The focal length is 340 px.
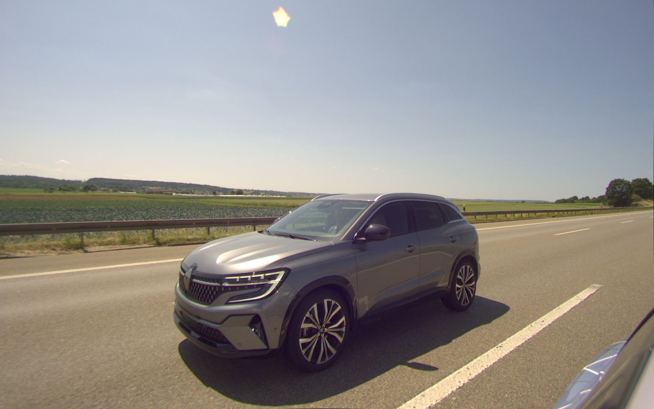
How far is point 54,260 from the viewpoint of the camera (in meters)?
8.48

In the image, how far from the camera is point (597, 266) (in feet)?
26.3

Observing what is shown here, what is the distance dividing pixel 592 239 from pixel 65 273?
17864 mm

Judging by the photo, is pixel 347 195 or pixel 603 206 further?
pixel 603 206

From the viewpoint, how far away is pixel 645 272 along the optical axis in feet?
23.8

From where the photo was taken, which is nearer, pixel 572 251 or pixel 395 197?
pixel 395 197

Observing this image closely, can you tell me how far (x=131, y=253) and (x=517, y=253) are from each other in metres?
11.2

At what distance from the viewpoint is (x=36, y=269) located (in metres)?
7.48

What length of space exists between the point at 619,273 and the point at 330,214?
6.62m

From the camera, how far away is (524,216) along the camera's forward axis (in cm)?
3217

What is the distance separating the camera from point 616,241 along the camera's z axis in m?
13.1

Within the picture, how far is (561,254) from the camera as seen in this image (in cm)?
980

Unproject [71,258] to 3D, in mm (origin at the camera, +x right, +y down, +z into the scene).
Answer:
(-6620, 1456, 8912)

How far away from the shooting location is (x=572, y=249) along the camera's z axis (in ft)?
35.6

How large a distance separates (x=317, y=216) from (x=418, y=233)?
4.95 feet

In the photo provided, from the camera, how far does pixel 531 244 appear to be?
11957mm

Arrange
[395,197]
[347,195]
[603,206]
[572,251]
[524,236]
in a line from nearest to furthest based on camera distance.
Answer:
1. [395,197]
2. [347,195]
3. [572,251]
4. [524,236]
5. [603,206]

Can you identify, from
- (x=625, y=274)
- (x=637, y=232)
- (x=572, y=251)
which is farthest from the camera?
(x=637, y=232)

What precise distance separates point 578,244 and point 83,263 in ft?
50.9

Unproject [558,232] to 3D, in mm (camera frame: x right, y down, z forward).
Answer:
(11841, 1534, 16983)

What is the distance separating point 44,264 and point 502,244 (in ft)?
44.4

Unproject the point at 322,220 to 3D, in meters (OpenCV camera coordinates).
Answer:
(0.00, 0.28, 4.97)

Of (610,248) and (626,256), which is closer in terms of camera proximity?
(626,256)
